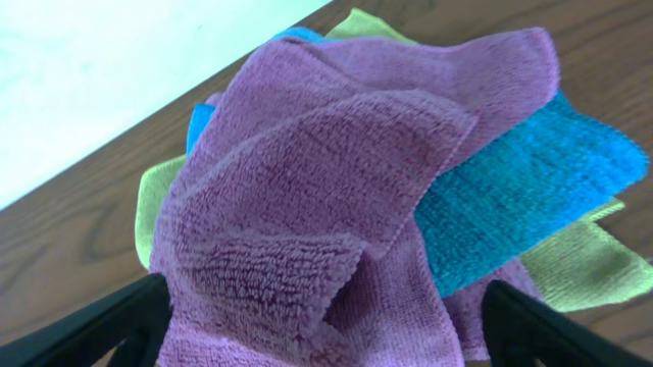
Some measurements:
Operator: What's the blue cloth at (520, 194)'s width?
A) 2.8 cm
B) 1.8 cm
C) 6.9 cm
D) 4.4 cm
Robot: D)
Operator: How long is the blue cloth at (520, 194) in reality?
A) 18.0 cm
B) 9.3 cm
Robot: B)
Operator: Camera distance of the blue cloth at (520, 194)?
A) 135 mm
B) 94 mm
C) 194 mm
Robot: A)
